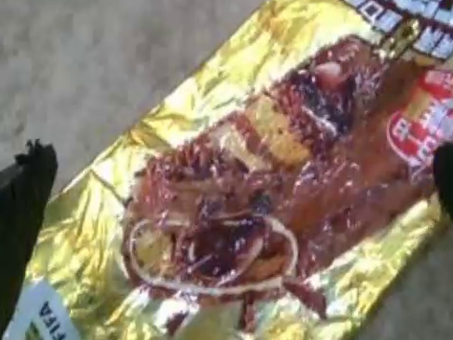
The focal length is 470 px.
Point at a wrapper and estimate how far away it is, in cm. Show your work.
Pixel: (210, 260)
Edge pixels: (135, 125), (365, 318)
Size in pixels = sqrt((365 - 135)^2 + (318 - 125)^2) = 300 px
True size: about 8.5 cm
Depth = focal length * true size / size in pixels = 470 * 8.5 / 300 = 13.3 cm
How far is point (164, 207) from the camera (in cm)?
14.2
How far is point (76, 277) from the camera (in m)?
0.141
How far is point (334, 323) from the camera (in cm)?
12.3
